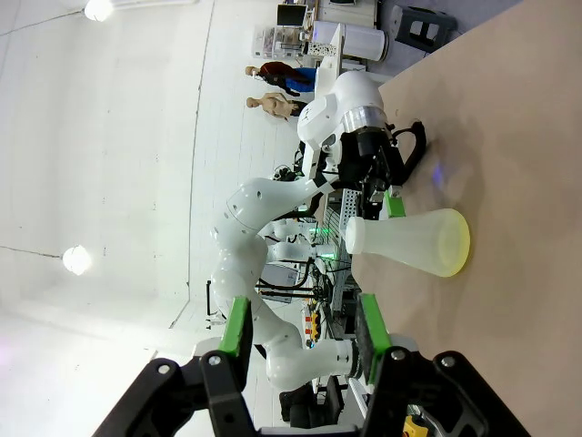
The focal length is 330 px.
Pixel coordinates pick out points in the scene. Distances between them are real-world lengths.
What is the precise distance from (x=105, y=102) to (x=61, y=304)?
2.96 metres

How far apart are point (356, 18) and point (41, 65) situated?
177.36 inches

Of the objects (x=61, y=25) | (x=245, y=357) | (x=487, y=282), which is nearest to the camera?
(x=245, y=357)

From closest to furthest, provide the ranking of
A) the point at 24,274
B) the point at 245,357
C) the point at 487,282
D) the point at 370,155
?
the point at 245,357
the point at 487,282
the point at 370,155
the point at 24,274

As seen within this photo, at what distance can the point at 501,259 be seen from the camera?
347 millimetres

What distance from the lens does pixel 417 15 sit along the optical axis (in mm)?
1688

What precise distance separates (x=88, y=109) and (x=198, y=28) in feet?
6.29

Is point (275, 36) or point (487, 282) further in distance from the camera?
point (275, 36)

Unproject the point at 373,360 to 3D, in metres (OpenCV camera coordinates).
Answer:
(0.027, 0.046, 0.103)

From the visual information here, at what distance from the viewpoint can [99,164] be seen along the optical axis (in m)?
4.05

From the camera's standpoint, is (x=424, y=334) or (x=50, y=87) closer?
(x=424, y=334)

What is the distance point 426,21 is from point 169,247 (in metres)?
4.12

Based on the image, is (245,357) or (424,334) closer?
(245,357)

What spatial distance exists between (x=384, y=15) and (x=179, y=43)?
2695mm

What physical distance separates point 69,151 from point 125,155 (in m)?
0.93

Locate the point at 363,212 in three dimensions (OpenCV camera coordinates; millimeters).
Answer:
(117, -20, 540)

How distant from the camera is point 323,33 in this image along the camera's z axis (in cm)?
303.3

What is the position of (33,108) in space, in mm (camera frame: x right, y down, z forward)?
(-3836, -1713, 3561)

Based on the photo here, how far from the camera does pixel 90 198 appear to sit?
412.5 centimetres

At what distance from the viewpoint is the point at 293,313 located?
3.34 m

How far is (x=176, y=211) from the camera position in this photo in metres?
4.37

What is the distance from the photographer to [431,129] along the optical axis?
561 mm

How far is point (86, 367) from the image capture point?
117.60 inches
